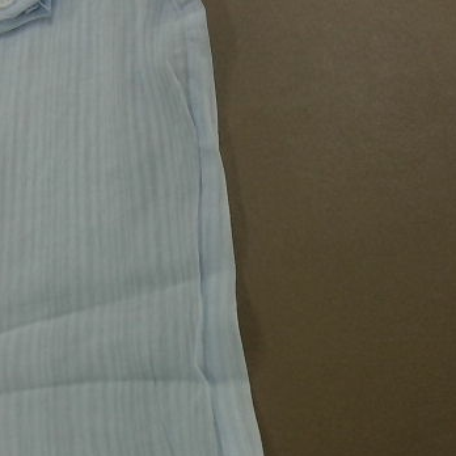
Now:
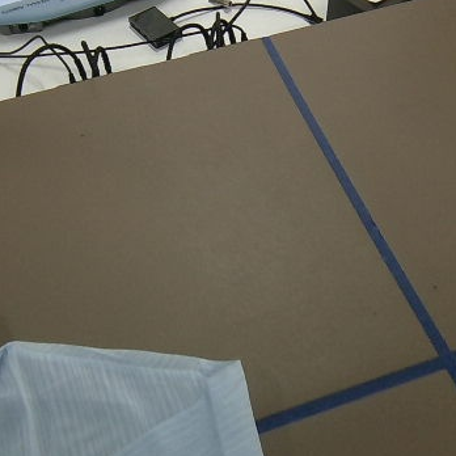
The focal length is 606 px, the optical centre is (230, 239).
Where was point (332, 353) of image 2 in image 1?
out of view
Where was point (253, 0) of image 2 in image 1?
out of view
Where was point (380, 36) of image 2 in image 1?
out of view
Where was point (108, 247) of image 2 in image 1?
out of view
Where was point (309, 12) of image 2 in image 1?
out of view
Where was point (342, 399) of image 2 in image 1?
out of view
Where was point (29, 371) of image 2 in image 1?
out of view
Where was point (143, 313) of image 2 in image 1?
out of view
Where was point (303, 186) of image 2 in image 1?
out of view
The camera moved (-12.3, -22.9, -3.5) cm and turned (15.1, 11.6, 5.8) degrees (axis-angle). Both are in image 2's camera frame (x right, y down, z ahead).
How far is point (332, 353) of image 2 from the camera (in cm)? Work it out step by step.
Match in image 1: out of view, so can't triangulate
Depth by eye ≈ 44.8 cm
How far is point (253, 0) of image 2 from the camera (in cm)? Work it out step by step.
Match in image 1: out of view, so can't triangulate
Depth by eye ≈ 88.1 cm
